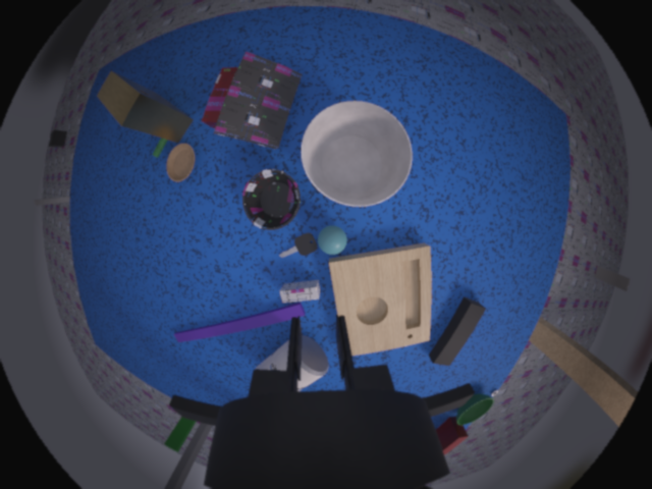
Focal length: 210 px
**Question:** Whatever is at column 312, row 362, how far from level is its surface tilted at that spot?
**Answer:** 89°

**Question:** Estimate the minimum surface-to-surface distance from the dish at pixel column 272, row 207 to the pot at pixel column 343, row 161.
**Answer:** 2.2cm

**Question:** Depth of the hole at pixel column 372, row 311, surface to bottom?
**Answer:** 1.2cm

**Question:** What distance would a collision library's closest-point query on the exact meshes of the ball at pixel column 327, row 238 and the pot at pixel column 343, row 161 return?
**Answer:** 3.5cm

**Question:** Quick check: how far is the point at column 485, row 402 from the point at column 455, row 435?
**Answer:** 11.3cm

